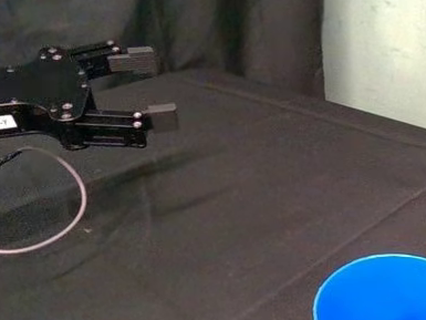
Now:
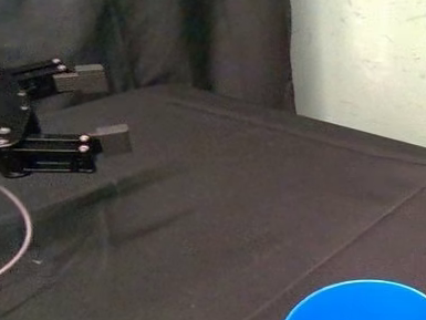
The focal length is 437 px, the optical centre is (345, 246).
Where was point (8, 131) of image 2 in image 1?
[70, 106]
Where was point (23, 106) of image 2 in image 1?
[83, 84]
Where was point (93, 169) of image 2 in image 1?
[145, 145]
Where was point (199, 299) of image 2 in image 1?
[236, 269]
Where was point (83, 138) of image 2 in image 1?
[137, 115]
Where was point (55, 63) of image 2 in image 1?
[110, 45]
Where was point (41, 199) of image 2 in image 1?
[88, 174]
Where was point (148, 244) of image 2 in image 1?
[188, 217]
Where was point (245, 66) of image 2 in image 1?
[276, 53]
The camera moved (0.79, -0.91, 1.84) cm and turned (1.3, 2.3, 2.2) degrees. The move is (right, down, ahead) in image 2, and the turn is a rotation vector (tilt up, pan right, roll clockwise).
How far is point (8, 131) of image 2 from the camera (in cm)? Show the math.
In image 1: (70, 106)
Lens distortion: too large to triangulate
Depth by eye ≈ 26.1 cm
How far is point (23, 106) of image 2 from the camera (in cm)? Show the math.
In image 1: (83, 84)
Lens distortion: small
With the camera's turn undone = (83, 84) rotated by (-1.3, -2.3, -2.2) degrees = (55, 102)
Disparity in x = 55 − 23 = 32 px
Pixels from centre = 55 − 345 = -290 px
Depth = (focal length × move right − pixels from centre × move ahead) / disparity = (437 × 0.79 − (-290) × 1.84) / 32 = (345.23 − (-533.6)) / 32 = 878.83 / 32 = 27.5 cm
